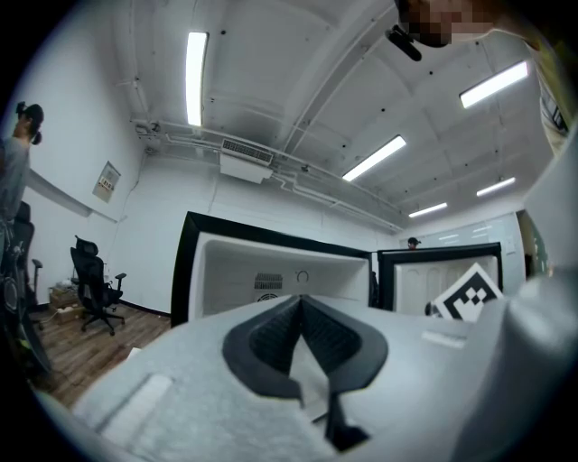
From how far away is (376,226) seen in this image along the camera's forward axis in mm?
4437

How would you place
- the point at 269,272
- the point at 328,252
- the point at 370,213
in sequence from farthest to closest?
the point at 370,213 > the point at 269,272 > the point at 328,252

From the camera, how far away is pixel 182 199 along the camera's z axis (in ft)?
7.006

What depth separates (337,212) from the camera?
368.3 cm

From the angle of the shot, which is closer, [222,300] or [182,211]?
[222,300]

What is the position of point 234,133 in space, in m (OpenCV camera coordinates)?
(-1.087, -1.838, 2.143)

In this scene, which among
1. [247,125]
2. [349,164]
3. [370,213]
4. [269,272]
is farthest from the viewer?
[370,213]

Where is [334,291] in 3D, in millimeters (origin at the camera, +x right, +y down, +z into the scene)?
(131, 188, 389)

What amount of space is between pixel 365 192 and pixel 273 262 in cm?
423.2

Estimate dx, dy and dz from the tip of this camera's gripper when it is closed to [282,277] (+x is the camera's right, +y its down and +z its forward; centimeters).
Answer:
(-3.8, 9.7, 30.5)

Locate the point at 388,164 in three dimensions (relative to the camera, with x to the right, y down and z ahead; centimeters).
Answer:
(231.6, -156.9, 267.2)

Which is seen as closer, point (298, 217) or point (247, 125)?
point (247, 125)

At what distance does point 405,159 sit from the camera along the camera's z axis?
2.382 meters

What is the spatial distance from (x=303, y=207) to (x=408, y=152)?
2.738m

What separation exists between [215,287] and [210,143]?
2738mm

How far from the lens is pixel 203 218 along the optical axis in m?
0.153

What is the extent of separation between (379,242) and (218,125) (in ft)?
18.487

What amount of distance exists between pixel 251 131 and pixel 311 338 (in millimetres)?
2889

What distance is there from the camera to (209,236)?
15.5cm

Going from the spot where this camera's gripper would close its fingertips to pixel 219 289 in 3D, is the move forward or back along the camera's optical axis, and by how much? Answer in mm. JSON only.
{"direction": "forward", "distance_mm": 200}

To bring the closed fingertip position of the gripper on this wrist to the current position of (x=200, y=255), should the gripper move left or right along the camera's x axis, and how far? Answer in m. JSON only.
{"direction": "left", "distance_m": 0.118}

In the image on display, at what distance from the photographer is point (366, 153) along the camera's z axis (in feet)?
8.254

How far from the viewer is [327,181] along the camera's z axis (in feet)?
10.462

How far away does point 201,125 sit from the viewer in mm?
1392

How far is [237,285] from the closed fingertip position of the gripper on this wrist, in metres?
0.292

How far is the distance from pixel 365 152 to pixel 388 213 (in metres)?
2.946

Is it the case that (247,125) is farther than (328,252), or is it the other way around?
(247,125)
